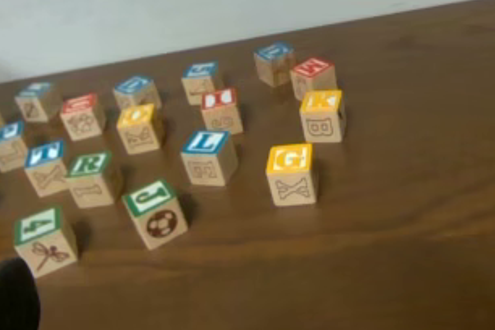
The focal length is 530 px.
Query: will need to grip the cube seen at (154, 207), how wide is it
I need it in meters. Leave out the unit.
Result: 0.031
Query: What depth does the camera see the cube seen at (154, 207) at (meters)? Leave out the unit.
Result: 0.341
